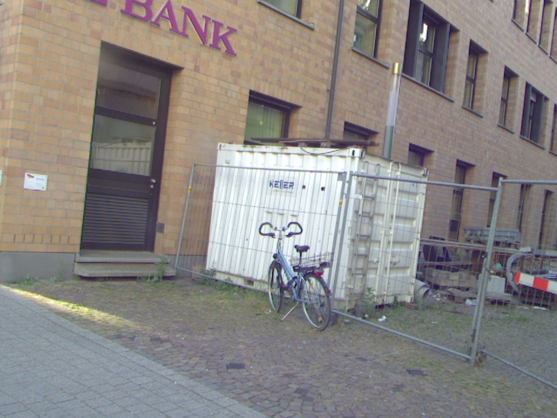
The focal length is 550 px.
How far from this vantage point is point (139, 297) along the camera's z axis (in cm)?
803

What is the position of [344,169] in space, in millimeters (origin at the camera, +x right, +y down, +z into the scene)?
(990, -565, 8149)

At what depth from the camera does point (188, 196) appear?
9946 mm

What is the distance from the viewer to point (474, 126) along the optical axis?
18.0 meters

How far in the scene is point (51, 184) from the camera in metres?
8.48

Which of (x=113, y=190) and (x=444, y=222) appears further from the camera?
(x=444, y=222)

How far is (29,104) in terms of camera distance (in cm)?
820

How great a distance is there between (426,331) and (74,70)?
20.5 feet

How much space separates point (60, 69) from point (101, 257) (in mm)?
2777

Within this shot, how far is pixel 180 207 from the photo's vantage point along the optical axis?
32.9 ft

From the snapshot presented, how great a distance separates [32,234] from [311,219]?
4003 millimetres

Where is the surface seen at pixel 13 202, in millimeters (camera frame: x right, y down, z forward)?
(-3644, -78, 8157)

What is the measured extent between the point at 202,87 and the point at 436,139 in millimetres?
8553

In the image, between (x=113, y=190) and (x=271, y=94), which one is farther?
(x=271, y=94)

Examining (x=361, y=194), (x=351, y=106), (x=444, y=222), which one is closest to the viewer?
(x=361, y=194)

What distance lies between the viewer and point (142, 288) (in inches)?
346

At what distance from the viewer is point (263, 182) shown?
916 centimetres

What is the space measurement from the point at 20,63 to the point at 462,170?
1457 cm

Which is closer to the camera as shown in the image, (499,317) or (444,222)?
(499,317)

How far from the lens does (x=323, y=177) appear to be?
8323 millimetres

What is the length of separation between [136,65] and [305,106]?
376 cm

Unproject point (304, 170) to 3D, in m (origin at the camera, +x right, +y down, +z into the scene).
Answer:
(0.42, -0.58, 8.60)

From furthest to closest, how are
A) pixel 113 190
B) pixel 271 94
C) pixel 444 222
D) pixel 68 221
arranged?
pixel 444 222 → pixel 271 94 → pixel 113 190 → pixel 68 221
